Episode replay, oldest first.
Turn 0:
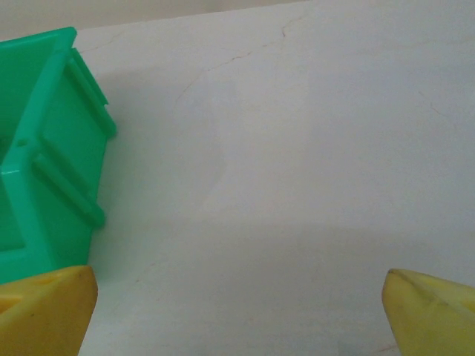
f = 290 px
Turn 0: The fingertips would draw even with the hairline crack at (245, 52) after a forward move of 26.3 cm.
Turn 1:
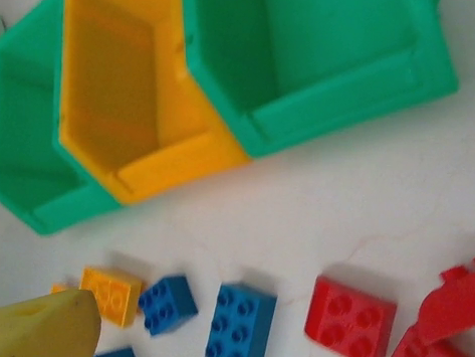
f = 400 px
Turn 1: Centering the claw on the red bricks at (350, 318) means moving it 3.0 cm right and 8.7 cm down.
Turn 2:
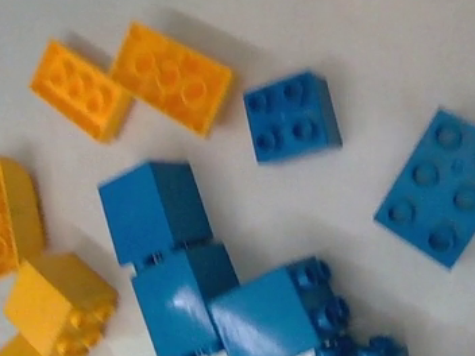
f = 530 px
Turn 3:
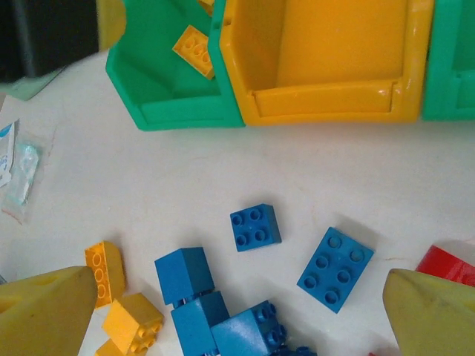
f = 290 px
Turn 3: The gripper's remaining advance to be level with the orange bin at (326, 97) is 12.9 cm.
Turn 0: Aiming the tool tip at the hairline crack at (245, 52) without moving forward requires 0.6 cm right and 5.3 cm up.
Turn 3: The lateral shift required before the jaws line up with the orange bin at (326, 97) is 5.8 cm right.
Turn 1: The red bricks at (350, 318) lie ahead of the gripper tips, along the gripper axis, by 7.7 cm.
